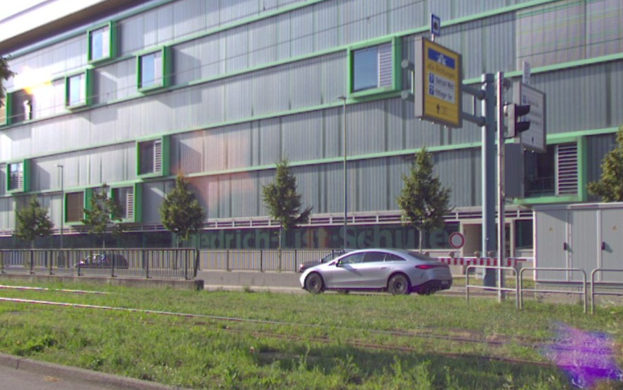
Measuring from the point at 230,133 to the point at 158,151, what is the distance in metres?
10.9

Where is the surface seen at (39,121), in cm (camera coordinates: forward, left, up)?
(7110, 2726, 719)

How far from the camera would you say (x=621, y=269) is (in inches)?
589

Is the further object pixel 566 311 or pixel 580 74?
pixel 580 74

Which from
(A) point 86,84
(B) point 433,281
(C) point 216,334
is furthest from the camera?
(A) point 86,84

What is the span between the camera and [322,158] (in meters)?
48.0

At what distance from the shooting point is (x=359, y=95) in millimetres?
45267

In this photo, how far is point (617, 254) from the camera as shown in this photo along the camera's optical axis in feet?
49.3

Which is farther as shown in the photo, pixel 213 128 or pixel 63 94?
pixel 63 94

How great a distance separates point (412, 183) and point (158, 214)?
2893 cm

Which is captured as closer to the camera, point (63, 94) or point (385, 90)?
point (385, 90)

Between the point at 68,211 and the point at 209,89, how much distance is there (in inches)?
825

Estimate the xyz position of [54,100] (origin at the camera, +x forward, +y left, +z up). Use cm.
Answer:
(7003, 2544, 901)

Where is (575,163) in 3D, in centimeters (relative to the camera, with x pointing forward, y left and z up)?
(4342, -1611, 189)

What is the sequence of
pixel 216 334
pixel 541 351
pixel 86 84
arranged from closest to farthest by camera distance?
pixel 541 351, pixel 216 334, pixel 86 84

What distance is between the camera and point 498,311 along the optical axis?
1545 cm

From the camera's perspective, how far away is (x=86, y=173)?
65753mm

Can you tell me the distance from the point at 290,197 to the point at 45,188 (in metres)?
38.1

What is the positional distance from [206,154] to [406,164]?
18491mm

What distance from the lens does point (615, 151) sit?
3556 centimetres

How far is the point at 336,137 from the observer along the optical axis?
47345mm

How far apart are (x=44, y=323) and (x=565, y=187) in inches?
1178

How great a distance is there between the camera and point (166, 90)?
193 ft
